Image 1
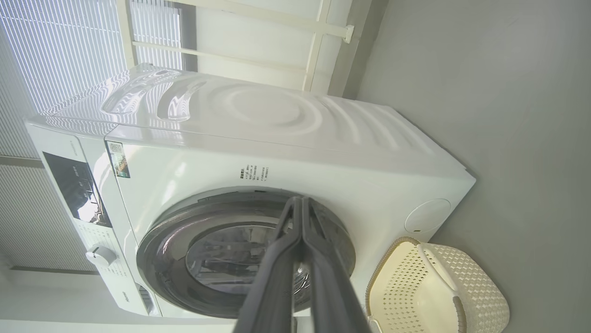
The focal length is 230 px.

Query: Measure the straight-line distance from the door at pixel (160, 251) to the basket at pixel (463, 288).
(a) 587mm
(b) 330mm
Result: (a)
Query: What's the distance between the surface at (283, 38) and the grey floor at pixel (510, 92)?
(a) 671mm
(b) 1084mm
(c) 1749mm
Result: (b)
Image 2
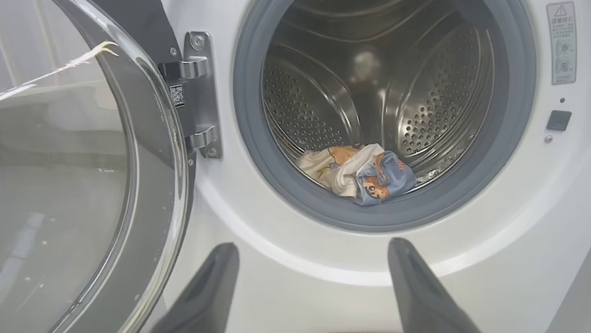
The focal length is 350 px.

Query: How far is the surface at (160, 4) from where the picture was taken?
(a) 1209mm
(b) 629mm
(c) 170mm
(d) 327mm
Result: (d)
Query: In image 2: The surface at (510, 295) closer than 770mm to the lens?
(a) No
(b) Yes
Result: (b)
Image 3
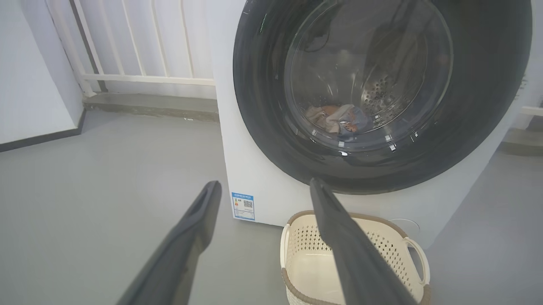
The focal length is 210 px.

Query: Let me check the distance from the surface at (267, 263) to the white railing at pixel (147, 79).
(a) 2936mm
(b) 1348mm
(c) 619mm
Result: (b)
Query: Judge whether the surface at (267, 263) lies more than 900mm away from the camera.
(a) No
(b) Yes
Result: (a)
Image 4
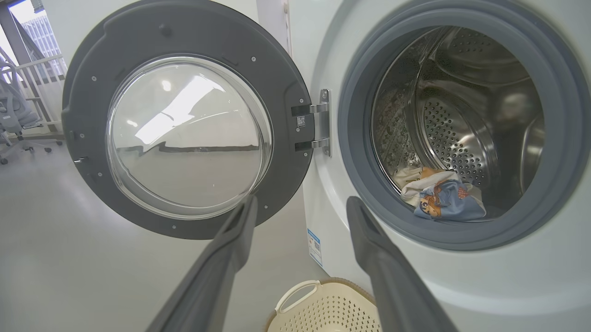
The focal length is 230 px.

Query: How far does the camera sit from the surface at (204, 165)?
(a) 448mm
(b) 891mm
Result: (a)
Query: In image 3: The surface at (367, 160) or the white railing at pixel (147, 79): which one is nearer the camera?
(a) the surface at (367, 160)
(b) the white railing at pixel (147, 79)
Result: (a)
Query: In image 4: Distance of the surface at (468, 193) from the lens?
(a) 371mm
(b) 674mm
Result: (a)
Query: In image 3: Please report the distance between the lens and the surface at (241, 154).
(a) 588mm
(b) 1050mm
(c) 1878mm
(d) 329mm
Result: (a)
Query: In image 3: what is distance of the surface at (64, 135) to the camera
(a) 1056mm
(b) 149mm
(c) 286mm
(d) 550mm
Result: (a)
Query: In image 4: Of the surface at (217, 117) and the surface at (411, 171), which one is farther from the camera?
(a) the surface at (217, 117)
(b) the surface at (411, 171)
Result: (b)
